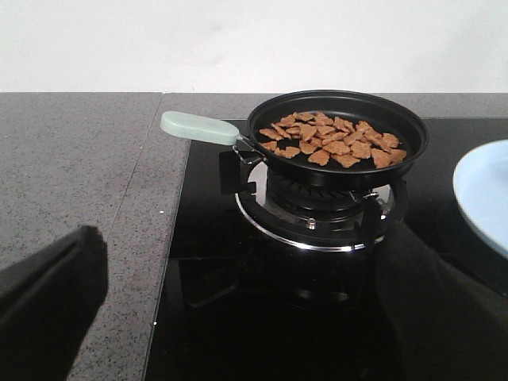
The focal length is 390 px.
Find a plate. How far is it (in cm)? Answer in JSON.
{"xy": [480, 175], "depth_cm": 42.5}
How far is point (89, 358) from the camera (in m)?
0.27
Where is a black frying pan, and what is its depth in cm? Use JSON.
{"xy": [385, 115], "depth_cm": 40.9}
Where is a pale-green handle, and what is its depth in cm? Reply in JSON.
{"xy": [180, 125], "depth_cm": 30.2}
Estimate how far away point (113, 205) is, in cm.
40.8
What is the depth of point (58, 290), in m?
0.08
